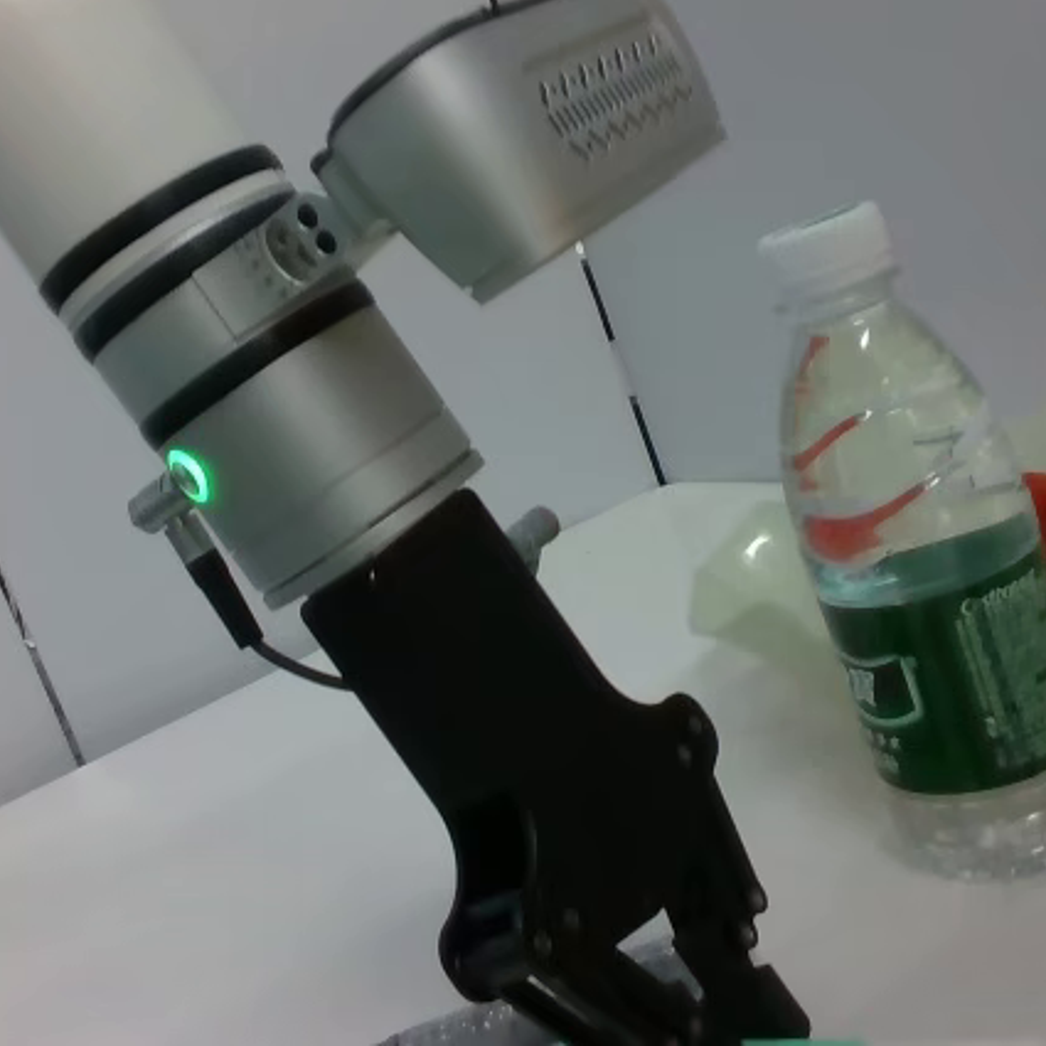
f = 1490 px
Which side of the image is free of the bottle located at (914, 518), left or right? left
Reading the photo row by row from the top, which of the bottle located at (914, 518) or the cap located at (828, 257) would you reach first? the cap
